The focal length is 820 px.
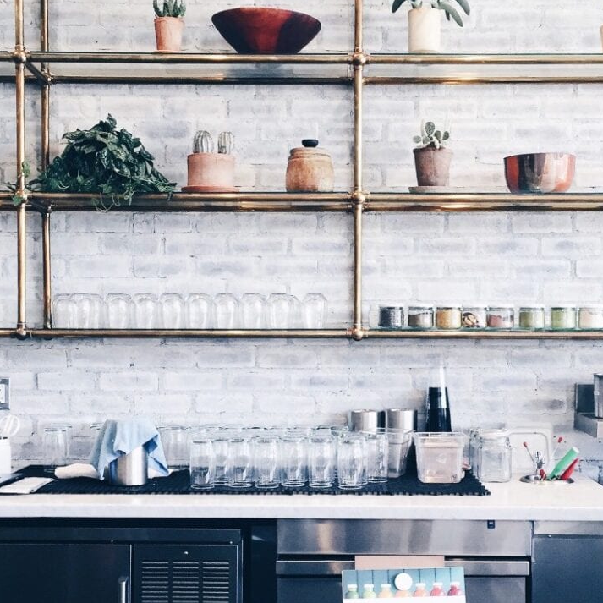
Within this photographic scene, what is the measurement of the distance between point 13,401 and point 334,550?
1.51 meters

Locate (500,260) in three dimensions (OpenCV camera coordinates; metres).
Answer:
(0.79, -0.17, 3.24)

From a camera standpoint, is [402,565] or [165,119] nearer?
[402,565]

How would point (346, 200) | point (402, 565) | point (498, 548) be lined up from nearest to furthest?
1. point (402, 565)
2. point (498, 548)
3. point (346, 200)

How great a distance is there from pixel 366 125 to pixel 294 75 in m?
0.34

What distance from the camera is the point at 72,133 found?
10.1 ft

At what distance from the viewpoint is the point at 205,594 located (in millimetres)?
2544

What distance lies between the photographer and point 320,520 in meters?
2.54

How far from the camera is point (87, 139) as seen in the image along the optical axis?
293cm

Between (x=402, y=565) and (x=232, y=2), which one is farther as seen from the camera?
(x=232, y=2)

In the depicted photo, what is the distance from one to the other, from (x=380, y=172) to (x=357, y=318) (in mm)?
639

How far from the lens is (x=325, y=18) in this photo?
327 cm

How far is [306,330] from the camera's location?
3.00 meters

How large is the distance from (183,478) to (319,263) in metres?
0.97

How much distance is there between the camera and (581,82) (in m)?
3.19

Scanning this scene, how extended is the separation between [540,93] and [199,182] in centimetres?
139

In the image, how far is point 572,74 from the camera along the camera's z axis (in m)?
3.14

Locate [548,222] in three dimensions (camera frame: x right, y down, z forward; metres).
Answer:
(0.98, -0.31, 3.22)

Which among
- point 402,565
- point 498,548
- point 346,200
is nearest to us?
point 402,565

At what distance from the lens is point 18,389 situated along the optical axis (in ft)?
10.9

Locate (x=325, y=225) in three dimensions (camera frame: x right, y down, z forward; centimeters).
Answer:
(10, -30, 327)

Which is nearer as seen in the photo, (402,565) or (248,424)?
(402,565)

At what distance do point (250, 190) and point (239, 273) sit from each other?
332mm
